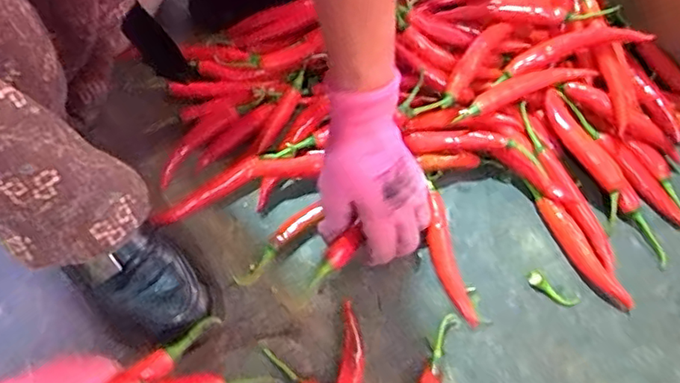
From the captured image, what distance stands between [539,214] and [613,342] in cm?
12.9

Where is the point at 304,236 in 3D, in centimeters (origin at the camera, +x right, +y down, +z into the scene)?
(-3.4, 4.2, 54.2)

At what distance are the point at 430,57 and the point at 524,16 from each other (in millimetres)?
96

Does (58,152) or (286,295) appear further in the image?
(286,295)

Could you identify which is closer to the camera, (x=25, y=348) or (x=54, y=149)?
(x=54, y=149)

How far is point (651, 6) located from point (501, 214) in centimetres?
24.9

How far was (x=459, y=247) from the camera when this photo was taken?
531 mm

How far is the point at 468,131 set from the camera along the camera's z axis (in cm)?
53.4

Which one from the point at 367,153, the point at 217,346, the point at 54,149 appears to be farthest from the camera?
the point at 217,346

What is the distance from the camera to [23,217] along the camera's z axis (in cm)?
21.5

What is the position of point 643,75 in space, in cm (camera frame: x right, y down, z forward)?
(29.6, -11.3, 55.6)

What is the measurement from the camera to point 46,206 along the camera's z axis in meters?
0.214

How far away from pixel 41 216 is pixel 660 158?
0.531m

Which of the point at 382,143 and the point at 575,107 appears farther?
the point at 575,107

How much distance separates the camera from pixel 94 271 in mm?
504

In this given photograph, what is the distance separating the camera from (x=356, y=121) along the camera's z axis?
0.438 m

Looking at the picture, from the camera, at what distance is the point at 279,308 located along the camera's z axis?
52.0 centimetres

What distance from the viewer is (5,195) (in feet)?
0.669

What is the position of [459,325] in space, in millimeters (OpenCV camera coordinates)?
(106, 120, 509)

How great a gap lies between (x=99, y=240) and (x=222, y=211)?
1.029ft

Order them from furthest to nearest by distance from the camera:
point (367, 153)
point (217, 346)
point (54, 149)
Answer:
1. point (217, 346)
2. point (367, 153)
3. point (54, 149)

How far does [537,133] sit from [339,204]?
216 mm

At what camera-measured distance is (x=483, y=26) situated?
0.558 meters
